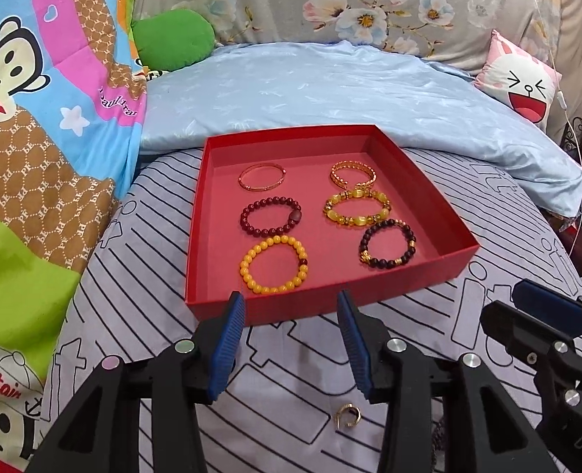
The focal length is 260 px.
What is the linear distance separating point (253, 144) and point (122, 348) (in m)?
0.287

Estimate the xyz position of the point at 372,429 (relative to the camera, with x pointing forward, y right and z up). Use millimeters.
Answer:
(141, 58, -138)

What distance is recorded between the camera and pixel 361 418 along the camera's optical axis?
14.8 cm

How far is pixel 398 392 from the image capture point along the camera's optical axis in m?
0.057

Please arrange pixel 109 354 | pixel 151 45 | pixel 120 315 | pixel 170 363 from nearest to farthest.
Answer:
1. pixel 170 363
2. pixel 109 354
3. pixel 120 315
4. pixel 151 45

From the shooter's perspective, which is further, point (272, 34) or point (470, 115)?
point (272, 34)

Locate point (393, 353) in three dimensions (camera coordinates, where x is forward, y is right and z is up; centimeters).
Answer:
(7.2, 3.2, -3.7)

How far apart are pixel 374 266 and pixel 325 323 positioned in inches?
2.88

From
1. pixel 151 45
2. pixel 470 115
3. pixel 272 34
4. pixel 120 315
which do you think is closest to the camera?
pixel 120 315

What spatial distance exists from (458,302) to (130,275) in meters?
0.321

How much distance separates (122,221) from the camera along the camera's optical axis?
0.277 meters

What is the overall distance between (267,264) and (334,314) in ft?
0.250

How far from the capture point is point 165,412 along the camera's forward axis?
0.161 ft

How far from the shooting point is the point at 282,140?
0.337 meters

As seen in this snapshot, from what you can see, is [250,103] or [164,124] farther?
[250,103]

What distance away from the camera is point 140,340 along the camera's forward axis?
183mm

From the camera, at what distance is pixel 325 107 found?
414 millimetres

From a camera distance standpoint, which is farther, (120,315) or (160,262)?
(160,262)

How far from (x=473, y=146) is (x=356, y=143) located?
0.238 meters

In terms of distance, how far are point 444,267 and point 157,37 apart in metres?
1.007

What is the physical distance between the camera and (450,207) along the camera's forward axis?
0.218 m

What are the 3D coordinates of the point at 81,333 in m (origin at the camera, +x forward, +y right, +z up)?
(0.176, -0.200, -0.095)

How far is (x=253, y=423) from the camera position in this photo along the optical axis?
0.484ft
